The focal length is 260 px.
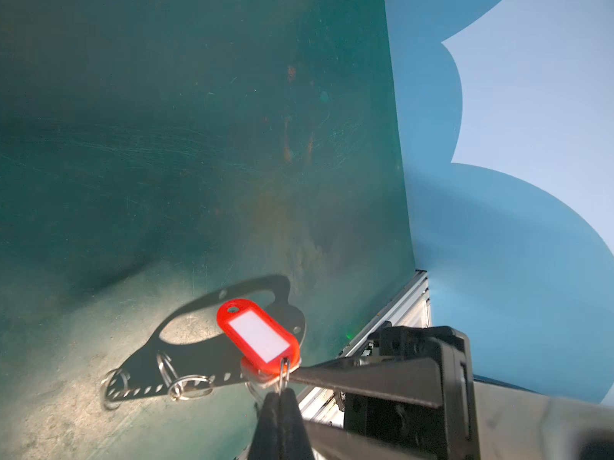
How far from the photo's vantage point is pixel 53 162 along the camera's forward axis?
18.7cm

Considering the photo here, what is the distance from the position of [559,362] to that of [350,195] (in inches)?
22.13

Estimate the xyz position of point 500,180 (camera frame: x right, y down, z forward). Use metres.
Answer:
(0.368, -0.084, 0.554)

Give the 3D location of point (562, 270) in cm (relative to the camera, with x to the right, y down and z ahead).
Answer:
(47.1, 7.3, 53.5)

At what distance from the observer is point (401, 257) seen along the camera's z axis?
620mm

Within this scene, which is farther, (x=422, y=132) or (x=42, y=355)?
(x=422, y=132)

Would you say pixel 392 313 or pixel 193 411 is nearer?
pixel 193 411

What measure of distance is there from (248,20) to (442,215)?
0.52 meters

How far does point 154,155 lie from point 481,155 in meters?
0.58

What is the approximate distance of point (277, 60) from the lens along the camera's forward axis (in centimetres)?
35.8

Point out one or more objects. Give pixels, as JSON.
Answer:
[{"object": "silver key", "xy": [255, 373]}, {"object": "red tag", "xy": [258, 336]}]

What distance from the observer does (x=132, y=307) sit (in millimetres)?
222

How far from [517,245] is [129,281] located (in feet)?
2.22

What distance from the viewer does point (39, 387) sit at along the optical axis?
17.1 cm

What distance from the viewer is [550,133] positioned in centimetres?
49.8

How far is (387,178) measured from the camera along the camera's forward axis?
56.9cm

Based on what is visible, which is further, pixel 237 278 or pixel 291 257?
pixel 291 257

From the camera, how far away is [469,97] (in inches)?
21.55
